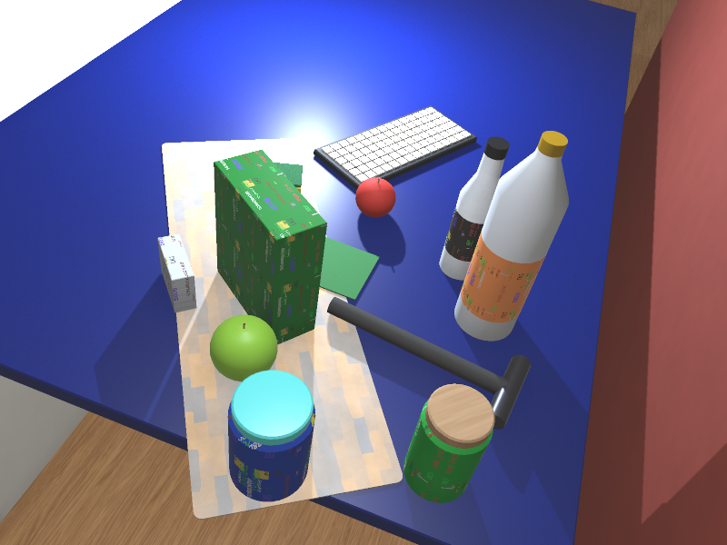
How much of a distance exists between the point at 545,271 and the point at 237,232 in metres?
0.504

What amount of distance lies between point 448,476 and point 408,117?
2.579ft

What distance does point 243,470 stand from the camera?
2.245 ft

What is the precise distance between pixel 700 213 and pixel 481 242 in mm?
396

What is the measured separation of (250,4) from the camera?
1.592m

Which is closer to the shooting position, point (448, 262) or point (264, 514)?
point (448, 262)

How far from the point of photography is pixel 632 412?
1.003m

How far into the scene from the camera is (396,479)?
765 mm

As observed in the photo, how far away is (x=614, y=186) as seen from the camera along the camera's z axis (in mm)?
1248

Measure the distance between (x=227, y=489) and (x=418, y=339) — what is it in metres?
0.310

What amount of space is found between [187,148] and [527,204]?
2.114ft

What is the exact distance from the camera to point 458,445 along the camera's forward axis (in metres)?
0.664

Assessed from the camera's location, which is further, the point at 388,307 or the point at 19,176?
the point at 19,176

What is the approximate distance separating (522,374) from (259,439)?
0.385 metres

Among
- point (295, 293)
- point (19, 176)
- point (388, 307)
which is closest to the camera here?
point (295, 293)

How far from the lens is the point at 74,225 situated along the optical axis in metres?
0.988

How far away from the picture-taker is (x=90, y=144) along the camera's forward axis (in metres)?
1.129

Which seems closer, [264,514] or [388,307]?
[388,307]

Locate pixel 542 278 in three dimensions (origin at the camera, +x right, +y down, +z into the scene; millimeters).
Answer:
(281, 9, 1041)

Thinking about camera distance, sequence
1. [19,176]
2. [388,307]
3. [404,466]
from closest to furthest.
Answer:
[404,466] → [388,307] → [19,176]

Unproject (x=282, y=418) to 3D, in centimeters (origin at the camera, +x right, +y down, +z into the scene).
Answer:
(-8.0, 14.3, 65.0)

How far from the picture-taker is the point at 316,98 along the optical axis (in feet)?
4.362

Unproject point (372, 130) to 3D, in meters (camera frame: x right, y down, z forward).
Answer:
(0.016, -0.268, 1.244)
